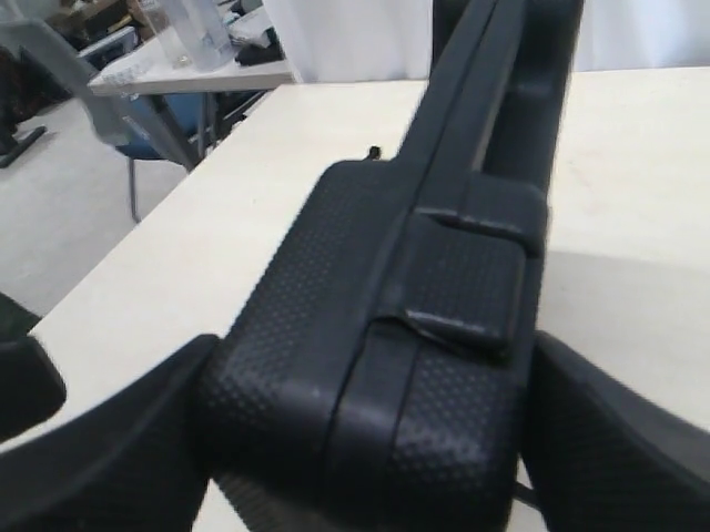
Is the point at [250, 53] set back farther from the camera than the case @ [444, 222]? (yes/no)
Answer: Yes.
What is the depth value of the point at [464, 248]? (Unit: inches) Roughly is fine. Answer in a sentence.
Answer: Looking through the camera, the point at [464, 248] is about 4 in away.
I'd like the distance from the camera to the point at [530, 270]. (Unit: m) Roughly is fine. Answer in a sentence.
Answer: Relative to the camera, the point at [530, 270] sits at a depth of 0.10 m.
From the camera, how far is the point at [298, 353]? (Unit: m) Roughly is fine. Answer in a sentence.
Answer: In this image, the depth of the point at [298, 353] is roughly 0.09 m.
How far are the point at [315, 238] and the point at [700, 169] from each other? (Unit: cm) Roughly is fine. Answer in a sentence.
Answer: The distance from the point at [315, 238] to the point at [700, 169] is 40 cm.
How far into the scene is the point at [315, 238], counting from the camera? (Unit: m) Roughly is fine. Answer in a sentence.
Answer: The point at [315, 238] appears at a camera distance of 0.11 m.
